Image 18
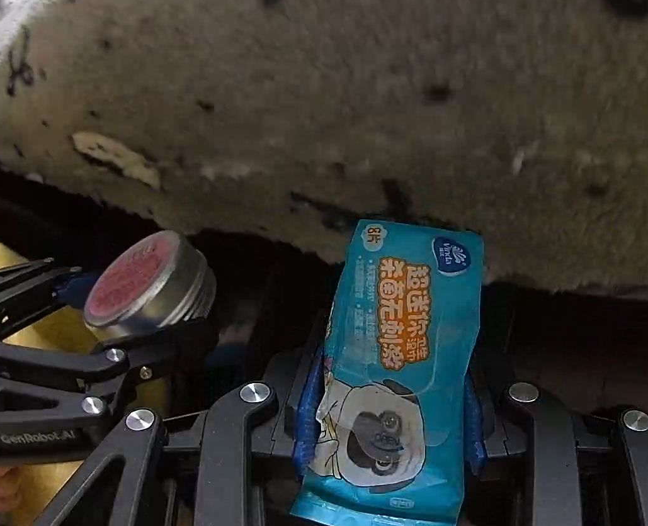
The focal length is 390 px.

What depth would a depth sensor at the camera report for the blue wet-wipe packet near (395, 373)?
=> Judging by eye, the blue wet-wipe packet near (395, 373) is 0.089 m from the camera.
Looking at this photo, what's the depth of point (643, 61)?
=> The depth at point (643, 61) is 0.060 m.
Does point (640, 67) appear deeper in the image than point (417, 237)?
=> Nope.
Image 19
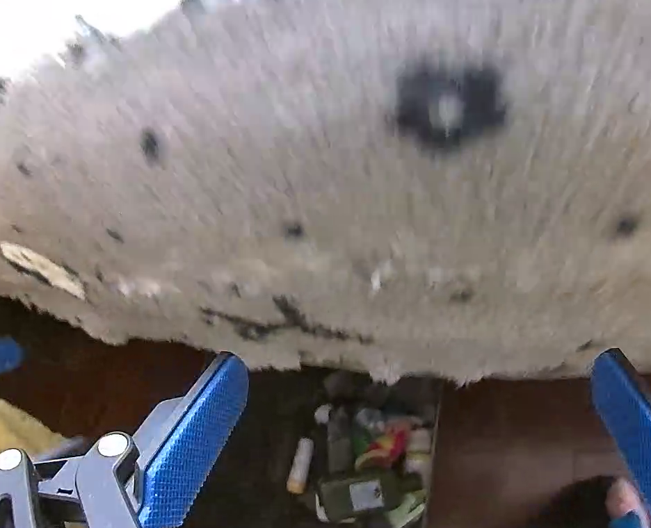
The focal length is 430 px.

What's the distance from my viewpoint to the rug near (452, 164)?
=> Judging by eye, the rug near (452, 164) is 0.105 m from the camera.
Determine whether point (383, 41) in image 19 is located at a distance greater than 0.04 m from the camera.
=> Yep.
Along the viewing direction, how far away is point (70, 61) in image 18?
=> The range from the camera to point (70, 61) in image 18 is 0.163 m.
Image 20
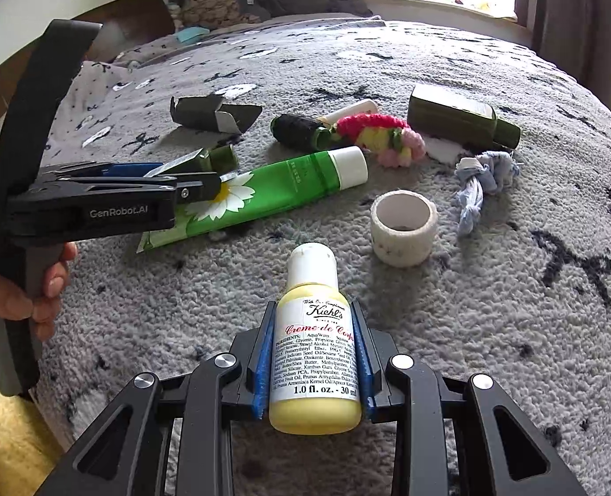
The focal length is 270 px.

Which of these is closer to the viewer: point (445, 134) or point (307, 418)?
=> In the depth comparison of point (445, 134) and point (307, 418), the closer one is point (307, 418).
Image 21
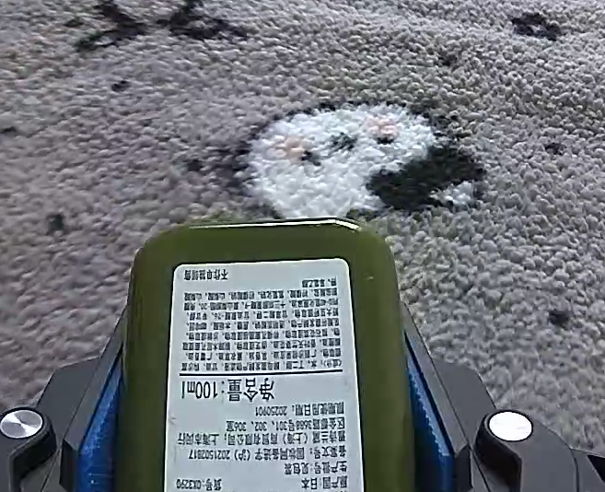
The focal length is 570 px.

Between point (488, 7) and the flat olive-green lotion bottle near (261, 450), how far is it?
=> Going straight from the flat olive-green lotion bottle near (261, 450) to point (488, 7) covers 0.269 m.
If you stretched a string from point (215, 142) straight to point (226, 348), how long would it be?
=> The straight-line distance between point (215, 142) and point (226, 348) is 0.159 m.
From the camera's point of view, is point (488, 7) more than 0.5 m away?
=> Nope.
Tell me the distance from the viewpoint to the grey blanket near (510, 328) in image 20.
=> The camera sees the grey blanket near (510, 328) in image 20 at a depth of 0.099 m.
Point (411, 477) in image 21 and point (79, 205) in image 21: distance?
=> A string stretched from point (411, 477) in image 21 to point (79, 205) in image 21 would measure 0.184 m.
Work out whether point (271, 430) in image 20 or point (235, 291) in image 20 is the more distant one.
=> Seen from the camera, of point (271, 430) in image 20 and point (235, 291) in image 20 the further one is point (235, 291) in image 20.
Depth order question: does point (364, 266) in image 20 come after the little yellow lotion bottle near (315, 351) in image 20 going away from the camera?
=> Yep.
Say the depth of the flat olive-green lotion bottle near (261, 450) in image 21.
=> The flat olive-green lotion bottle near (261, 450) in image 21 appears at a camera distance of 0.081 m.
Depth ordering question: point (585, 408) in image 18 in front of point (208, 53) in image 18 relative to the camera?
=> Nope.
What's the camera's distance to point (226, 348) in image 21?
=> The camera sees point (226, 348) in image 21 at a depth of 0.089 m.
